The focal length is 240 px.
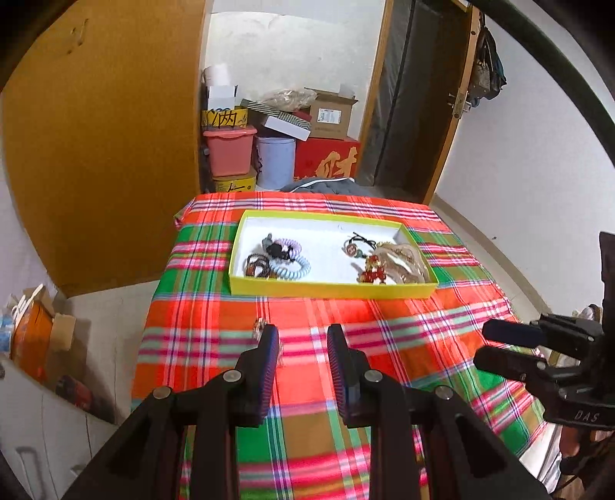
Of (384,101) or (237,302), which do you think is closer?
(237,302)

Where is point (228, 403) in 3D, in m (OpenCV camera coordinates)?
(-0.025, 0.045, 0.067)

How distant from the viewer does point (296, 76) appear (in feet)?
3.10

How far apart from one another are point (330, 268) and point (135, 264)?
2.752 ft

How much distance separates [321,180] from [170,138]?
0.71m

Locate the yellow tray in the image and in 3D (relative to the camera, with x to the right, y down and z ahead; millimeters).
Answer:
(331, 287), at (31, 23, 277)

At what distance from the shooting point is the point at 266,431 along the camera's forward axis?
170 mm

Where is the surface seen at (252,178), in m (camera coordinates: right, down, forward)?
(-0.233, -0.399, 0.980)

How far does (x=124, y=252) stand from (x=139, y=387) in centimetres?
77.6

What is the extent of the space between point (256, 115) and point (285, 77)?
1.175 feet

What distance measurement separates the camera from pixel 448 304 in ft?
1.02

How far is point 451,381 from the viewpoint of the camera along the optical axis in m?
0.22

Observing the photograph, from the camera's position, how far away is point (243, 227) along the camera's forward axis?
13.95 inches

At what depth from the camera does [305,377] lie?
0.707 feet

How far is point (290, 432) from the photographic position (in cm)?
17.3

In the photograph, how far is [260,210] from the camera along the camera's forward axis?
1.209ft

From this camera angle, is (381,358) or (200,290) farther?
(200,290)

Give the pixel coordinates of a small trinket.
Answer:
[258, 330]

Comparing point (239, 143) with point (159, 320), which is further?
point (239, 143)

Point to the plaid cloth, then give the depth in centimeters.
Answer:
(384, 346), 25.0 centimeters
